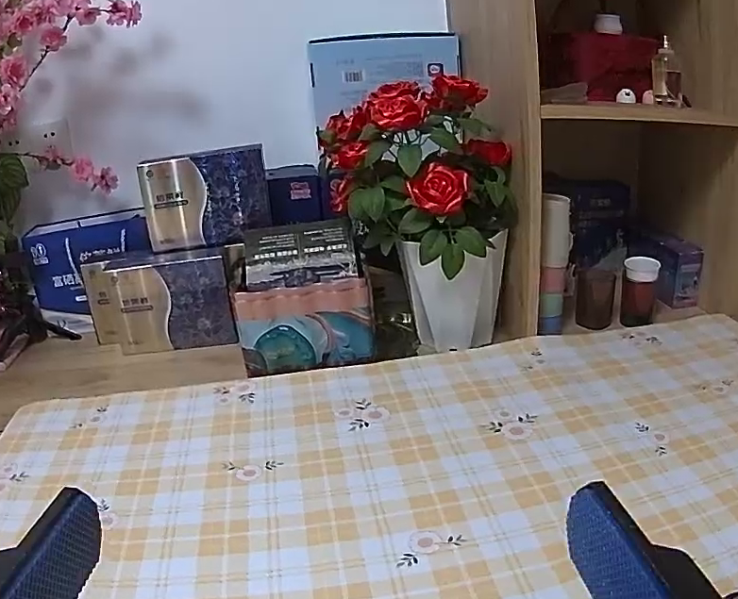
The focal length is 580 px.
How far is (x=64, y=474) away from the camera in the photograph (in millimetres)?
610

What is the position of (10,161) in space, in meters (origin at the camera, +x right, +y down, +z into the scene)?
(-0.666, -0.267, 0.920)

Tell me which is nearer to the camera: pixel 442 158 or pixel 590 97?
pixel 442 158

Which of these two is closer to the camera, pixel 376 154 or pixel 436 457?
pixel 436 457

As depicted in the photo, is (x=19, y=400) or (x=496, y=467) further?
(x=19, y=400)

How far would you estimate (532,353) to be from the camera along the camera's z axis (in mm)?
843

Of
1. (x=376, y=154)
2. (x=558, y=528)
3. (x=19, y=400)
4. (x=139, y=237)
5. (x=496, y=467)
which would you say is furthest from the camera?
(x=139, y=237)

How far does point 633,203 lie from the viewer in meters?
1.180

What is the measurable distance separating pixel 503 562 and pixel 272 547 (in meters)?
0.214

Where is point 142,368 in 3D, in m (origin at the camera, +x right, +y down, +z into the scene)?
(-0.383, 0.115, 0.926)

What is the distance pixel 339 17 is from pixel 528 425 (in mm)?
803

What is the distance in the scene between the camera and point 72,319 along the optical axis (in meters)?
1.044

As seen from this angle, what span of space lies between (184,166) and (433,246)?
1.438 feet

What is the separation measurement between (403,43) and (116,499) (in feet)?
2.794

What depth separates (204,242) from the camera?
3.165 ft

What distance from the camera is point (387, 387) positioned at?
775 millimetres

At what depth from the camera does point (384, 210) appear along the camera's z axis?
791mm

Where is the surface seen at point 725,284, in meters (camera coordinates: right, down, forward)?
(0.661, -0.034, 0.931)

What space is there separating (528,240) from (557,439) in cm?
30.9

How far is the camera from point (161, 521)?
53.7 centimetres

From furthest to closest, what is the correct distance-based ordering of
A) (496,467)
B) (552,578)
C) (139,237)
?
(139,237) → (496,467) → (552,578)

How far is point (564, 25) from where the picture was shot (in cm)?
98.0

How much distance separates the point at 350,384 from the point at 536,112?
1.490 feet
